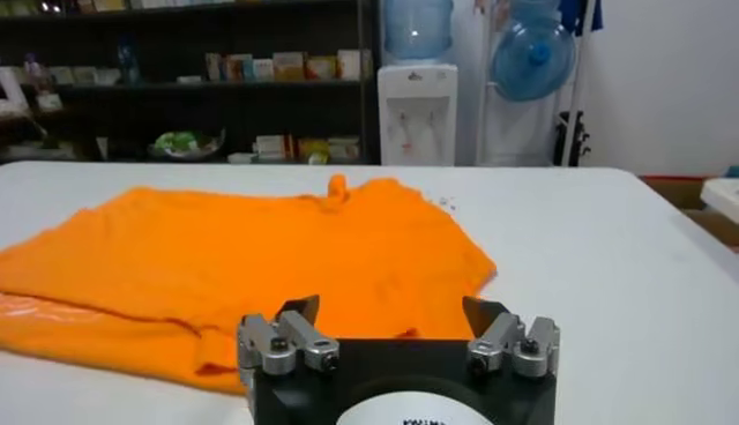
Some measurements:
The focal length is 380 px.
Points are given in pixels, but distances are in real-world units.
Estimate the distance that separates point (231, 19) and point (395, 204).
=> Just about 1.69 m.
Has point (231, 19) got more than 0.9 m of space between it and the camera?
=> Yes
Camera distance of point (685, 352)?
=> Maybe 0.26 m.
